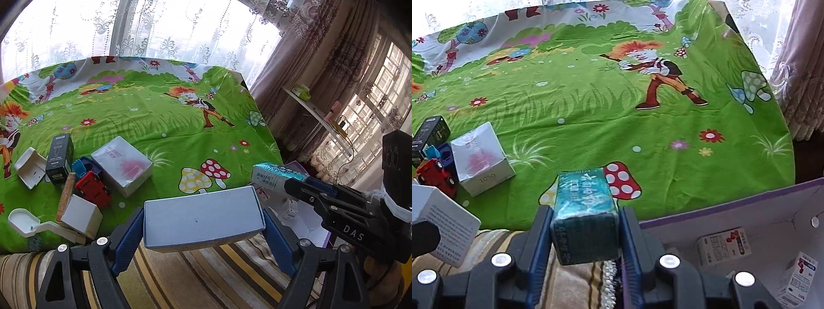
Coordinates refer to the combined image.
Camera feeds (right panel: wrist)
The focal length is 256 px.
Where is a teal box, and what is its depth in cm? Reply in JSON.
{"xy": [585, 215], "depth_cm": 10.9}
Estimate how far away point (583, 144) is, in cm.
34.4
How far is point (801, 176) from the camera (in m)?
0.88
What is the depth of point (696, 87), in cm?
40.8
